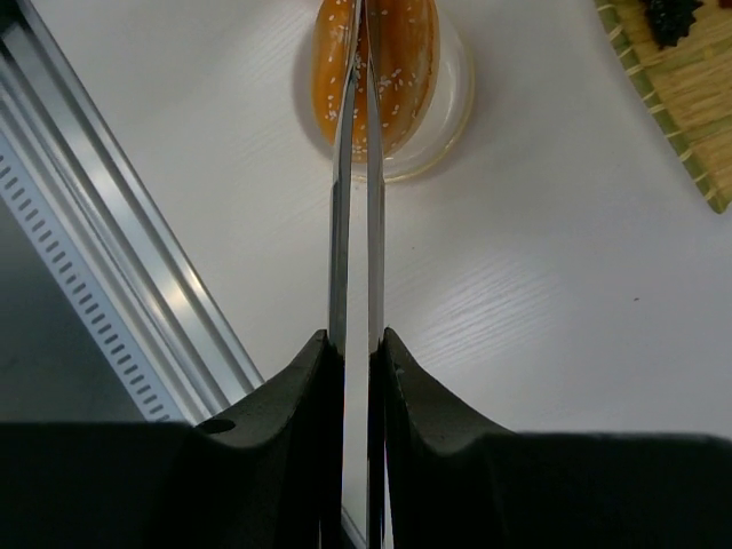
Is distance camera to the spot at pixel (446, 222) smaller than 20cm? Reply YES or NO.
NO
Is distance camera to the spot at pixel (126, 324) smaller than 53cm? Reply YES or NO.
YES
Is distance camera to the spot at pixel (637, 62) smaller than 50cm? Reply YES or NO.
YES
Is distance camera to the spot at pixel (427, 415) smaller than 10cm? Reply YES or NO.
YES
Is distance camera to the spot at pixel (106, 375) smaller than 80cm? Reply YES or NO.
YES
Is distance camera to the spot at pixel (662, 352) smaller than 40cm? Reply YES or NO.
YES
